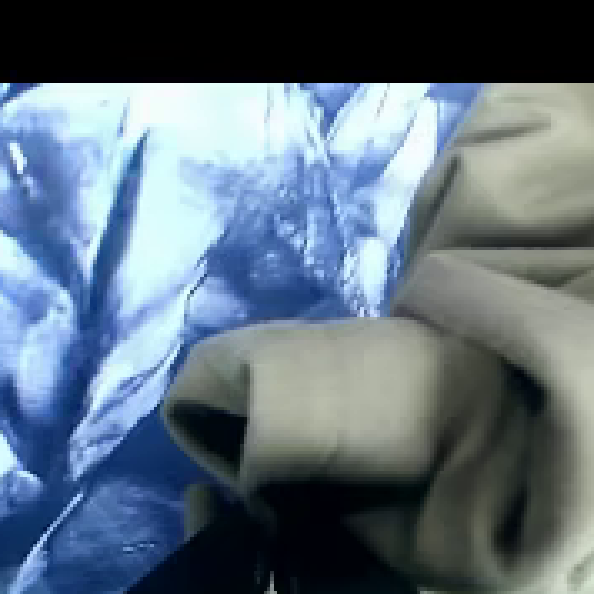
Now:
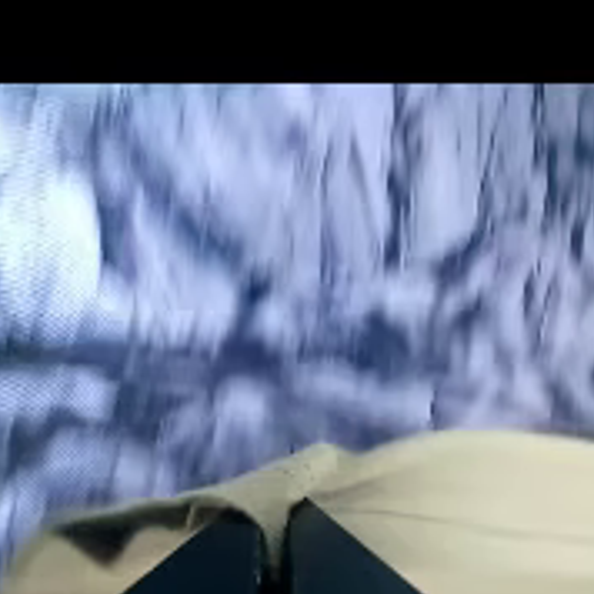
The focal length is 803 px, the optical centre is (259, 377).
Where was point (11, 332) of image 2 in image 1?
out of view
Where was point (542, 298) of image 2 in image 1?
out of view
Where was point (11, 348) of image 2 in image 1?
out of view
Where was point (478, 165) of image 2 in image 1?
out of view
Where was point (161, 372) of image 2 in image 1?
out of view
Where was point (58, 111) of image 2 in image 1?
out of view
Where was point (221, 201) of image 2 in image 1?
out of view
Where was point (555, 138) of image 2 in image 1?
out of view
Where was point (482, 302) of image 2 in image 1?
out of view
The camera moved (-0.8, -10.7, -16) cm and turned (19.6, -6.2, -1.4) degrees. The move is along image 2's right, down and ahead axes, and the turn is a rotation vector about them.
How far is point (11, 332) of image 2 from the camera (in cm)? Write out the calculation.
Match in image 1: out of view, so can't triangulate
Depth ~ 25.6 cm
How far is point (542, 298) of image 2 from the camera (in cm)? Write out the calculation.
Match in image 1: out of view, so can't triangulate
Depth ~ 37.7 cm
